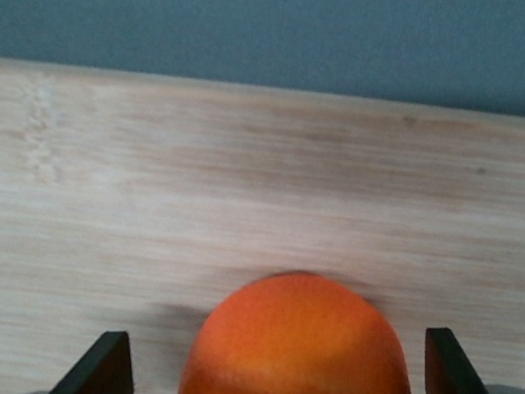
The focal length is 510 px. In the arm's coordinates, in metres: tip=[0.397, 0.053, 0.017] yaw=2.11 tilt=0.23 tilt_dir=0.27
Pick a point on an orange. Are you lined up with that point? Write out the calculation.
Orange: at (295, 384)
Going straight down, the gripper lands at: (283, 341)
Error right in the picture ~ 0.009 m
Error up in the picture ~ 0.020 m (measured parallel to the ground, though from here the point appears below the landing spot)
Picture right, in the arm's axes = (cos(yaw), sin(yaw)) = (cos(2.11), sin(2.11)) = (-0.513, 0.858)
Picture up, in the arm's axes = (-sin(yaw), cos(yaw)) = (-0.858, -0.513)
Move = error right * picture right + error up * picture up = 0.009 * (-0.513, 0.858) + 0.020 * (-0.858, -0.513) = (-0.022, -0.003) m
Target = tip + move = (0.397, 0.053) + (-0.022, -0.003) = (0.375, 0.050) m
Length of the move = sqrt((-0.022)**2 + (-0.003)**2) = 0.022 m
Lined up (within 0.02 m)? 0.022 >= 0.02, so no
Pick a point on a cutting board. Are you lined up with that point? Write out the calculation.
Cutting board: at (72, 204)
Going straight down, the gripper lands at: (283, 341)
Error right in the picture ~ -0.067 m
Error up in the picture ~ 0.052 m
Picture right, in the arm's axes = (cos(yaw), sin(yaw)) = (cos(2.11), sin(2.11)) = (-0.513, 0.858)
Picture up, in the arm's axes = (-sin(yaw), cos(yaw)) = (-0.858, -0.513)
Move = error right * picture right + error up * picture up = -0.067 * (-0.513, 0.858) + 0.052 * (-0.858, -0.513) = (-0.010, -0.084) m
Target = tip + move = (0.397, 0.053) + (-0.010, -0.084) = (0.387, -0.031) m
Length of the move = sqrt((-0.010)**2 + (-0.084)**2) = 0.085 m
Lined up (within 0.02 m)? 0.085 >= 0.02, so no
